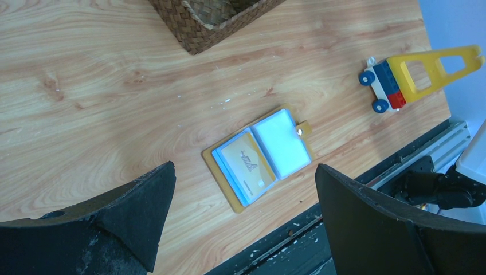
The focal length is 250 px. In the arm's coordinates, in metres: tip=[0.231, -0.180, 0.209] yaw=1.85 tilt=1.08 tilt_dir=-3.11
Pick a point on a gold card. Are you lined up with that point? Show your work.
Gold card: pixel (242, 153)
Where the gripper would land, going straight down: (183, 170)
Gap right in the image ≈ 0.079 m
Gap up in the image ≈ 0.026 m
Image right, in the arm's axes = (cos(yaw), sin(yaw)) = (cos(1.85), sin(1.85)) = (-0.276, 0.961)
Image up, in the arm's axes = (-sin(yaw), cos(yaw)) = (-0.961, -0.276)
Move = gap right × image right + gap up × image up = 0.079 × (-0.276, 0.961) + 0.026 × (-0.961, -0.276) = (-0.047, 0.069) m
Target = tip + move = (0.231, -0.180) + (-0.047, 0.069) = (0.184, -0.111) m
Distance to move = √((-0.047)² + 0.069²) = 0.083 m
Lined up (within 0.02 m)? 0.083 ≥ 0.02, so no
